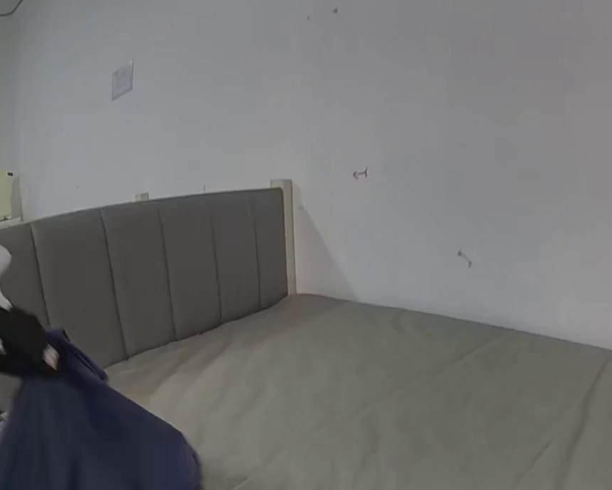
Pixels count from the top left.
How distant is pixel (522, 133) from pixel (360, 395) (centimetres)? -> 75.6 cm.
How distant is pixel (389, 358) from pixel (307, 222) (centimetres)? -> 65.4 cm.
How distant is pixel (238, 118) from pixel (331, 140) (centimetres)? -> 42.2 cm.
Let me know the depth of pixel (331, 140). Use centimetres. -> 125.6 cm.
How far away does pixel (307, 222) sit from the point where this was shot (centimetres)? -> 134.8 cm.
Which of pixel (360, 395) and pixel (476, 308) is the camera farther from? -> Pixel (476, 308).
